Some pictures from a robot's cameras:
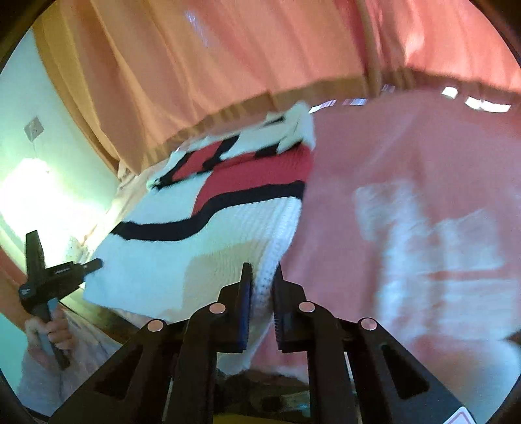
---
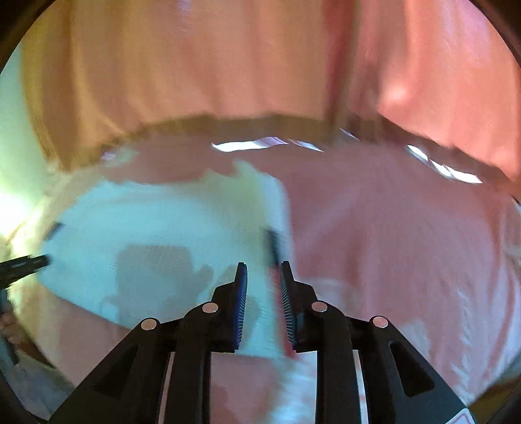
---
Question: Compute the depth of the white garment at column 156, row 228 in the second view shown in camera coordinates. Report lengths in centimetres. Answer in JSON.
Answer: {"result_cm": 25.2}

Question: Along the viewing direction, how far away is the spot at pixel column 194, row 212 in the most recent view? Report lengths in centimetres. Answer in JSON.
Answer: {"result_cm": 26.4}

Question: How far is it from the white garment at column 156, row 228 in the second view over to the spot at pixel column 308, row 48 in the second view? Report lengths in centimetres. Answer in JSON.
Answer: {"result_cm": 42.1}

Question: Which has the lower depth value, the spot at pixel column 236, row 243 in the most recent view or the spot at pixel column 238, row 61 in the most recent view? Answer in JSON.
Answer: {"result": "spot at pixel column 236, row 243 in the most recent view"}

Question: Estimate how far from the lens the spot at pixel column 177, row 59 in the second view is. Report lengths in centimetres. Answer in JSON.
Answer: {"result_cm": 34.0}

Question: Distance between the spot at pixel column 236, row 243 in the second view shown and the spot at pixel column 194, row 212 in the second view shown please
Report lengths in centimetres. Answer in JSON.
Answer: {"result_cm": 8.2}

